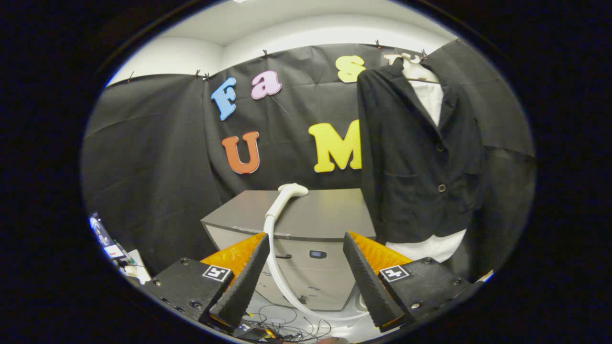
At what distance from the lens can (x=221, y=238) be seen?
409 millimetres

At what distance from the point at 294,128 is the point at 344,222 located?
0.690 m

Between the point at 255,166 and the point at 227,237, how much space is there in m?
0.650

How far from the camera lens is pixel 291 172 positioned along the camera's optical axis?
0.950 meters

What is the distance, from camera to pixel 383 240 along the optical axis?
0.435m

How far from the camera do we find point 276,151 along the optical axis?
92.9 cm

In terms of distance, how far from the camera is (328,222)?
39.5 centimetres

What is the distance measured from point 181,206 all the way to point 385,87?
1224mm

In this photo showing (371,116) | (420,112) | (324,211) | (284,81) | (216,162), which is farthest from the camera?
(216,162)

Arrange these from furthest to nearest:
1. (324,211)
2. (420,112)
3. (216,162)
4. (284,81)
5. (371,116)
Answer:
(216,162) → (284,81) → (324,211) → (371,116) → (420,112)

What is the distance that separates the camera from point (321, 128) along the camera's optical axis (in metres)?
0.847

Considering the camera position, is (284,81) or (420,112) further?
(284,81)

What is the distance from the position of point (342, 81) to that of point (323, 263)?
1.026m

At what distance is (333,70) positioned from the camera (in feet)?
2.453

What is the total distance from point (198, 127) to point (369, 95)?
1103 millimetres

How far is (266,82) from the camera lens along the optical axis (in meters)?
0.815

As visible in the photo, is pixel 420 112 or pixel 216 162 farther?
pixel 216 162

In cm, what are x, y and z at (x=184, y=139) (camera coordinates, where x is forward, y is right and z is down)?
(73.7, -84.2, -27.0)

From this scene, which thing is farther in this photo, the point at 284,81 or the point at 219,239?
the point at 284,81

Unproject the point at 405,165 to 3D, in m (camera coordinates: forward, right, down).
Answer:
(0.352, 0.252, -0.027)

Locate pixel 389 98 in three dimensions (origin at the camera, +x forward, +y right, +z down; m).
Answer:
(0.336, 0.220, -0.243)

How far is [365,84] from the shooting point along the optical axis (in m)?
0.367

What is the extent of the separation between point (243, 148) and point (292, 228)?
0.790 meters
